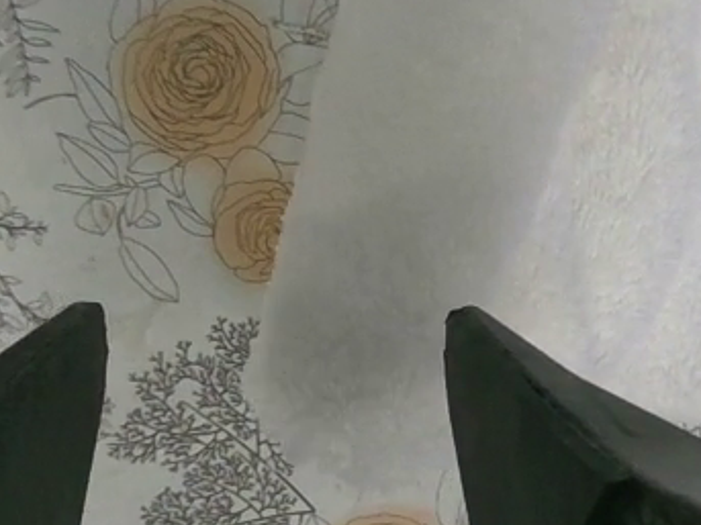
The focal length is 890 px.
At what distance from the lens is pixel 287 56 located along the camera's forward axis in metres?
0.21

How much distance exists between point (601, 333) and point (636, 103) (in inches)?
2.37

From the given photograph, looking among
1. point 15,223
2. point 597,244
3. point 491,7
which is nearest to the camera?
point 491,7

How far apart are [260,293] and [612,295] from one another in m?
0.09

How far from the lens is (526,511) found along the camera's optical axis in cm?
10.2

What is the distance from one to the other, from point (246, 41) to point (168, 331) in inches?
2.94

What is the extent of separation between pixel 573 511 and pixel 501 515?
1.13 inches

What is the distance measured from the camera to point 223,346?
22.8 centimetres

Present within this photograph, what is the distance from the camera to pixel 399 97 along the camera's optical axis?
0.604 feet

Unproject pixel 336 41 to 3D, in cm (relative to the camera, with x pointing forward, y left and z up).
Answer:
(18.1, 0.3, 4.5)

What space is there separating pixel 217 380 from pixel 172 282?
1.15 inches

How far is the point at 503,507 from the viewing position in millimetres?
113

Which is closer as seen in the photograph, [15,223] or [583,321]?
[15,223]

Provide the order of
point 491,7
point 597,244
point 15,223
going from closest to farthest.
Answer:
point 491,7
point 15,223
point 597,244

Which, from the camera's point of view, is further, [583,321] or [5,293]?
[583,321]

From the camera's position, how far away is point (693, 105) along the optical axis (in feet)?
0.74

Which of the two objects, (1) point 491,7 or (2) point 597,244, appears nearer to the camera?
(1) point 491,7

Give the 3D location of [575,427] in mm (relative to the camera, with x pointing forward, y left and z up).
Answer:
(94, -23, -17)

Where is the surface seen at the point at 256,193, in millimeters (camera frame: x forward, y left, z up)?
(221, 24, 18)

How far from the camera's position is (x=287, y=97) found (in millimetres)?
217

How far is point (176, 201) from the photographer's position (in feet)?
0.70

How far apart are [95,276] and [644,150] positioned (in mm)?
140

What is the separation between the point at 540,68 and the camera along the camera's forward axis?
18.3 centimetres
